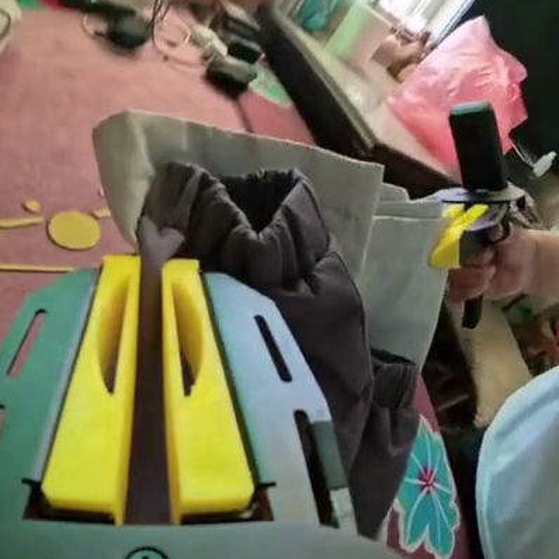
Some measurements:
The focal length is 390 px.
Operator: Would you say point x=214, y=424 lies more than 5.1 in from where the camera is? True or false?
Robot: false
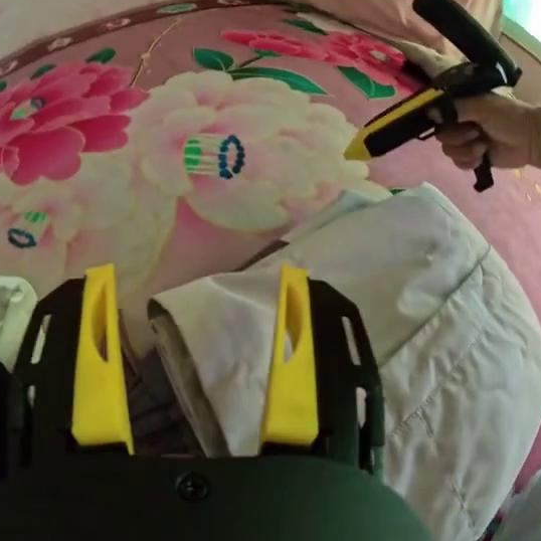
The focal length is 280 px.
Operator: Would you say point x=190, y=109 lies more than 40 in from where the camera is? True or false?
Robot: false
